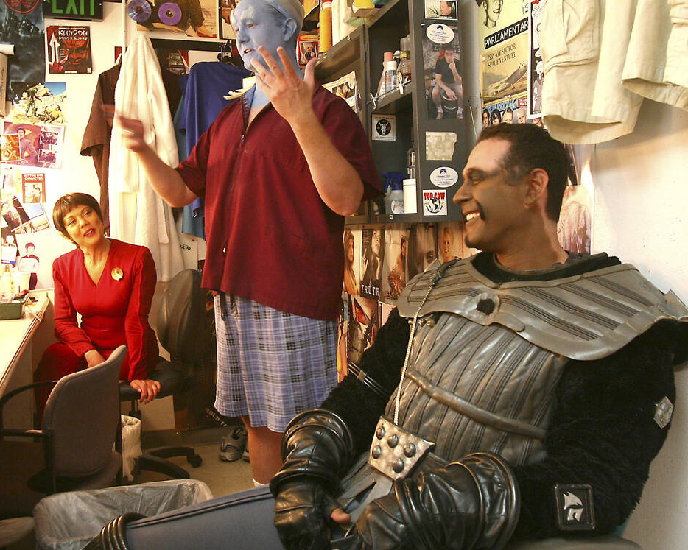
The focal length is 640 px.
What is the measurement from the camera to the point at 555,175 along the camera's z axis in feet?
4.55

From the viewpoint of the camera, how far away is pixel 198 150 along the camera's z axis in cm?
214

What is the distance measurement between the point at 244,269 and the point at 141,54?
256 centimetres

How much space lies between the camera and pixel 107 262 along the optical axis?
322 cm

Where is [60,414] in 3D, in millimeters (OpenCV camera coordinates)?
(-838, 411, 1889)

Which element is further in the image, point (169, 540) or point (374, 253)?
point (374, 253)

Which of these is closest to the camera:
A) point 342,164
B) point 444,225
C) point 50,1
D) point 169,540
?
point 169,540

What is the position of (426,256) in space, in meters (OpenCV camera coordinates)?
(0.31, -0.07, 2.44)

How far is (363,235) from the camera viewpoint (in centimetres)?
307

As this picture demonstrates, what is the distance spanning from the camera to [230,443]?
362 cm

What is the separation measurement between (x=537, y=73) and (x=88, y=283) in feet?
7.99

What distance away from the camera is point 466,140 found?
6.71 feet

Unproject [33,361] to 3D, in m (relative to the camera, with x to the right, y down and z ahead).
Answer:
(-1.82, 0.50, 3.73)

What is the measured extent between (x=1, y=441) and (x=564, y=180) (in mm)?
2165

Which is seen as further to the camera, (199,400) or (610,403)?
(199,400)

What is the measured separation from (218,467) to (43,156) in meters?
2.23

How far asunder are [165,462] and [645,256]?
2.60 m

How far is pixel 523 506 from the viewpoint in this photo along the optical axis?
105 cm

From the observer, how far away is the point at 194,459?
350 cm

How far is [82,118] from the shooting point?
13.2ft

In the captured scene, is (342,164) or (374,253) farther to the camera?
(374,253)

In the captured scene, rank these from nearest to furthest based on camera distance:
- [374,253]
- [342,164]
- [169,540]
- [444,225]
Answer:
[169,540] → [342,164] → [444,225] → [374,253]

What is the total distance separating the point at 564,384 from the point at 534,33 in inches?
39.3
